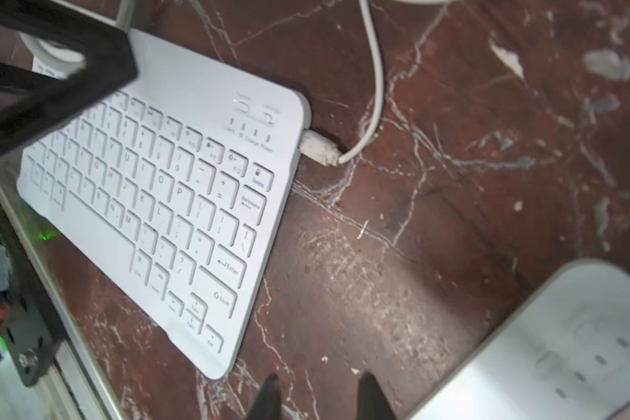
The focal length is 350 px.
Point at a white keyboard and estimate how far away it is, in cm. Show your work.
Position in the image: (159, 181)
Opposite edges: (117, 285), (205, 57)
Size in the image = √((205 - 117)² + (285 - 57)²) = 244 px
True size ≈ 15.1 cm
Depth = focal length · true size / size in the image = 350 · 15.1 / 244 = 21.7 cm
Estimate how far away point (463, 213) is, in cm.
12.8
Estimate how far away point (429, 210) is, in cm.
13.4
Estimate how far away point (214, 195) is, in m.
0.182
